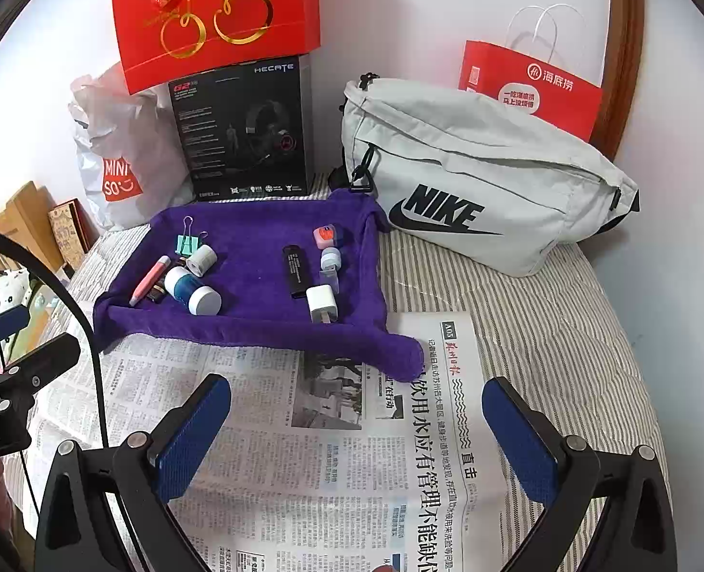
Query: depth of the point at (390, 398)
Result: ~24.7 centimetres
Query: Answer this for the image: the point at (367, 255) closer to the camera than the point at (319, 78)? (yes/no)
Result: yes
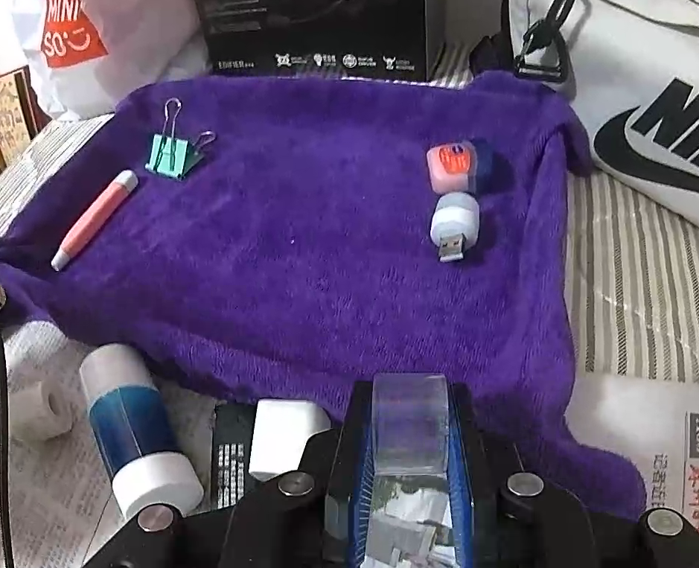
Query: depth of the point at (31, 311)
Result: ~24.2 centimetres
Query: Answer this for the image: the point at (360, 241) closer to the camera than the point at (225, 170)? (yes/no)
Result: yes
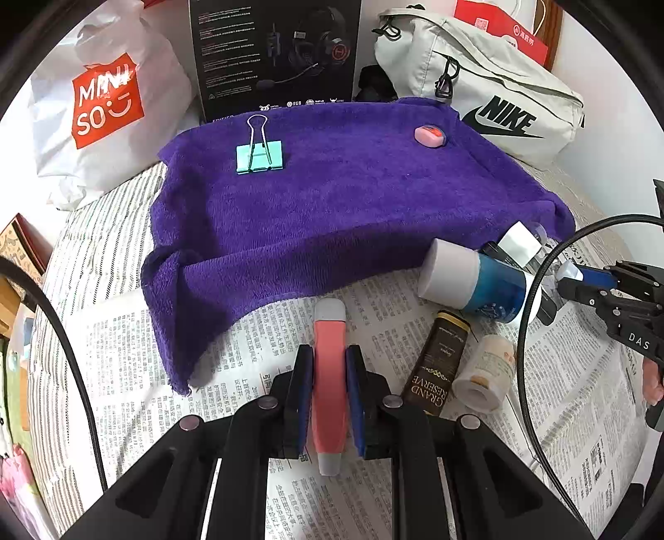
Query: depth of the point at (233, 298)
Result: ~12.3 centimetres
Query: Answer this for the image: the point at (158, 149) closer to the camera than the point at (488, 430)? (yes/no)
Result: no
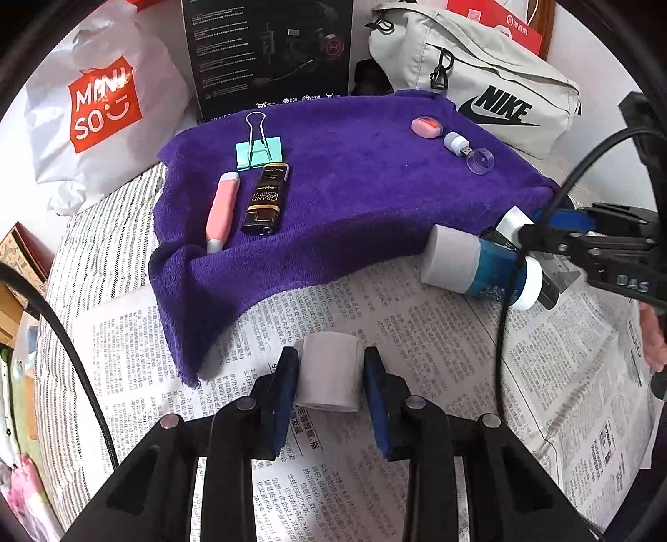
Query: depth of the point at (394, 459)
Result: ~6.5 centimetres
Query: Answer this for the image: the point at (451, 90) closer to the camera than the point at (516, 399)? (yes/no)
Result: no
